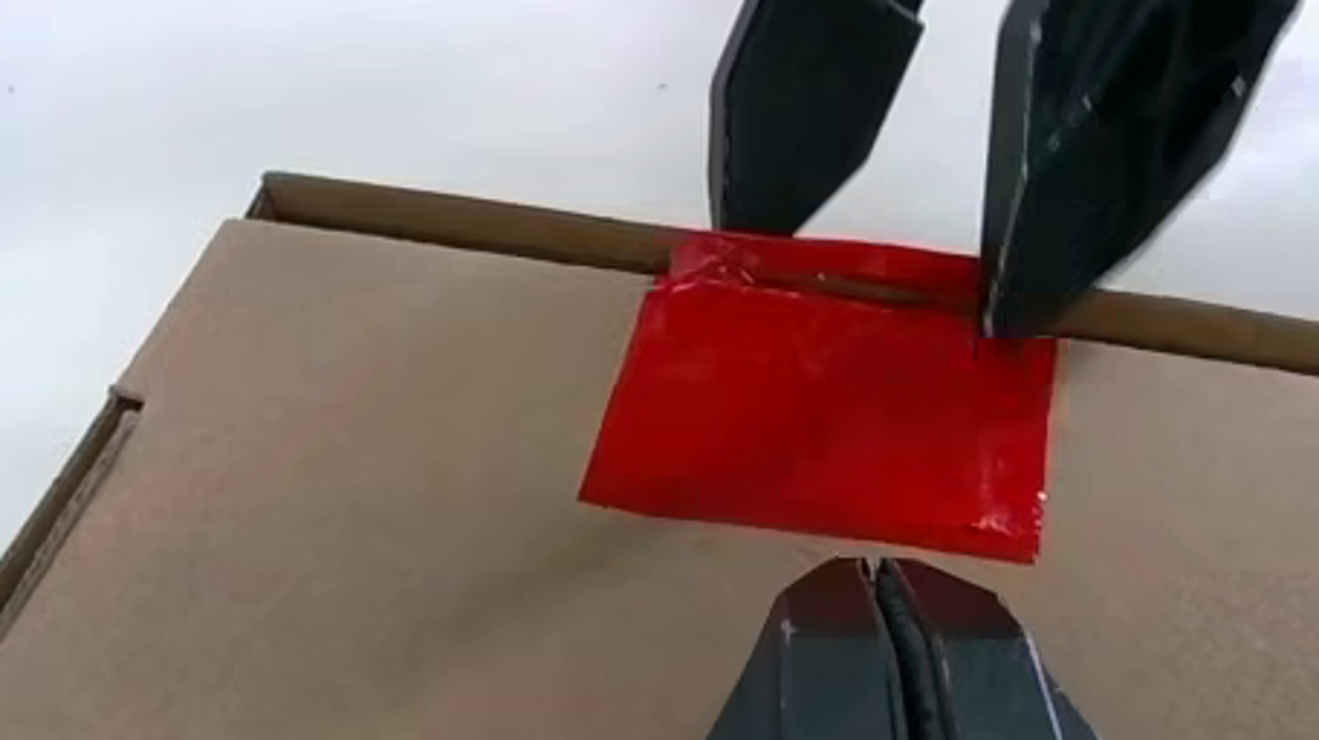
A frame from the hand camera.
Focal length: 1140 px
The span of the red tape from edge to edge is 4.6 centimetres.
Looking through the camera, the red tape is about 12.1 centimetres away.
